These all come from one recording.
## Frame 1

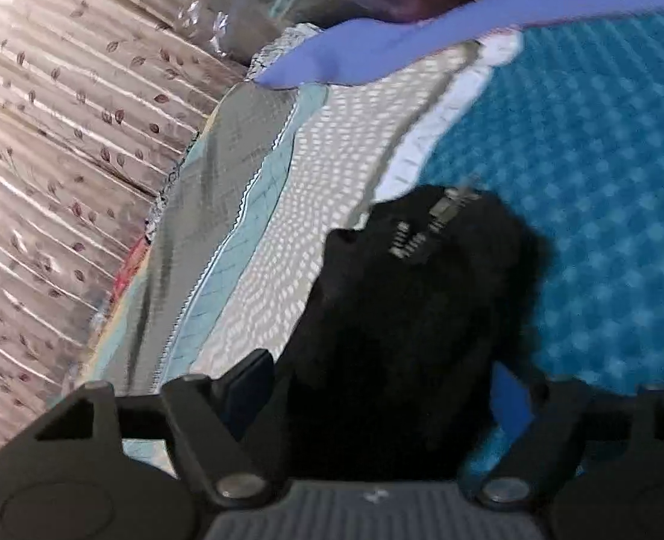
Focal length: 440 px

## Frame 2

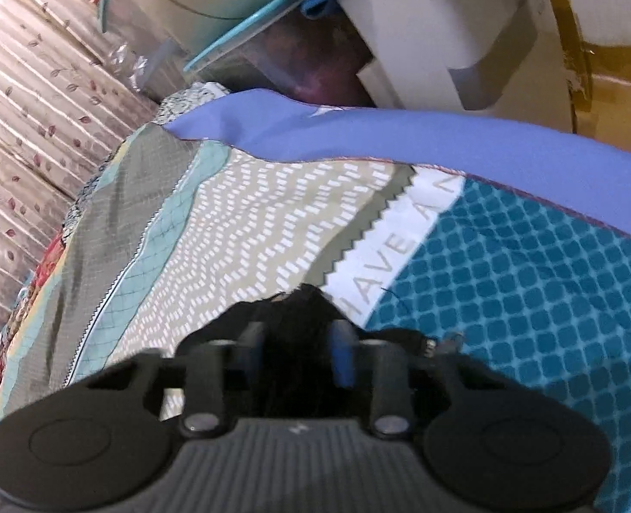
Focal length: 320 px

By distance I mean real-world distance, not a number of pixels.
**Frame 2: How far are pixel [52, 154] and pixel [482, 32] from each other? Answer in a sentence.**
It comes to 128.4 cm.

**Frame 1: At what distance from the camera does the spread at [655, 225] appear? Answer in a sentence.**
The camera is 12.8 cm from the spread at [655, 225].

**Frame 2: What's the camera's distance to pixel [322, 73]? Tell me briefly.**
Roughly 37.1 cm.

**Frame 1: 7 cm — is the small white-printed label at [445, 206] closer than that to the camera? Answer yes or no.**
No.

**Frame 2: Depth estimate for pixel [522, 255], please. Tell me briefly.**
Maybe 14.9 cm.

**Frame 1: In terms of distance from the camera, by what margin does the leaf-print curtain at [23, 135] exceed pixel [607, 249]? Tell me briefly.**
Just about 95.6 cm.

